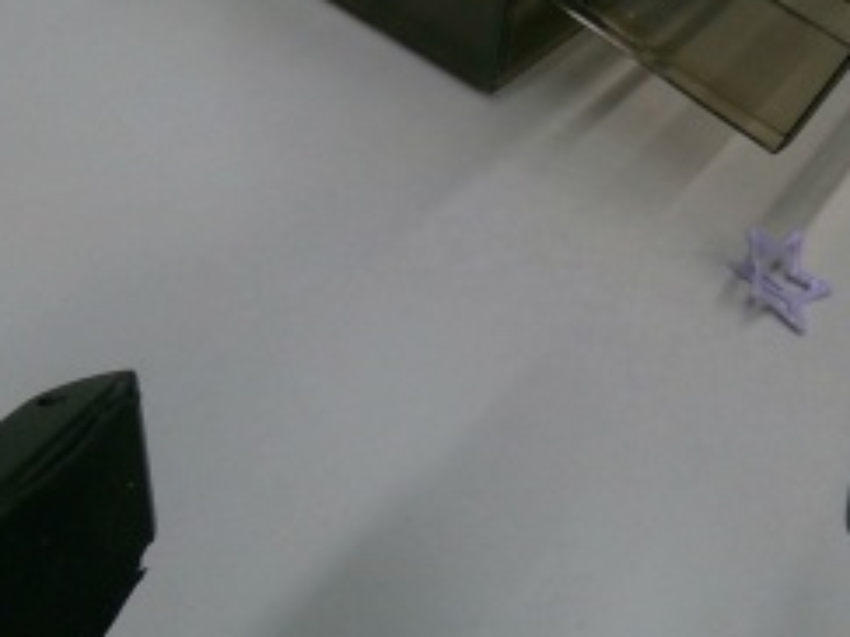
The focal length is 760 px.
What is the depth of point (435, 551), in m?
0.154
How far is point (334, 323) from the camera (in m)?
0.183
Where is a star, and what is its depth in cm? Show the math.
Pixel: (788, 288)
Endpoints: (748, 247), (821, 296)
Size in pixels = sqrt((821 - 748)**2 + (296 - 247)**2) = 88 px
Real size ~ 2.3 cm
Depth = focal length * real size / size in pixels = 760 * 2.3 / 88 = 19.9 cm
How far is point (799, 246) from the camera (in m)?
0.203
